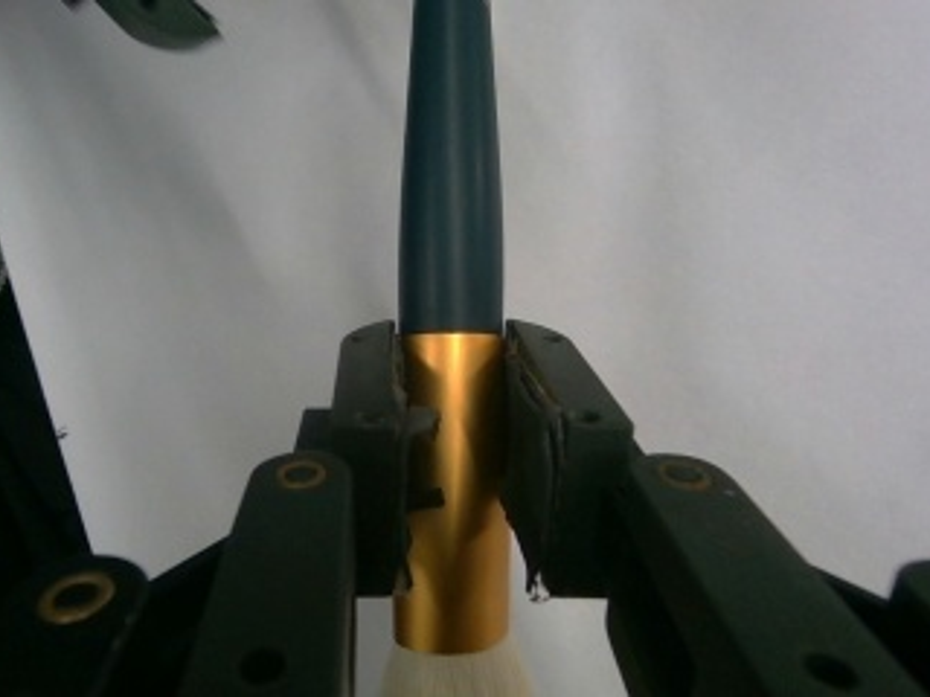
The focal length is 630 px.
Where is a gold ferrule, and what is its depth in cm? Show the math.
Pixel: (454, 602)
Edge pixels: (451, 335), (451, 651)
Size in pixels = 651 - 335 = 316 px
Physical size ~ 4.6 cm
Distance = focal length * physical size / size in pixels = 630 * 4.6 / 316 = 9.2 cm
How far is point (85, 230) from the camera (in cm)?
20.1
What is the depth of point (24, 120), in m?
0.213
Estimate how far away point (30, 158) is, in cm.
21.0
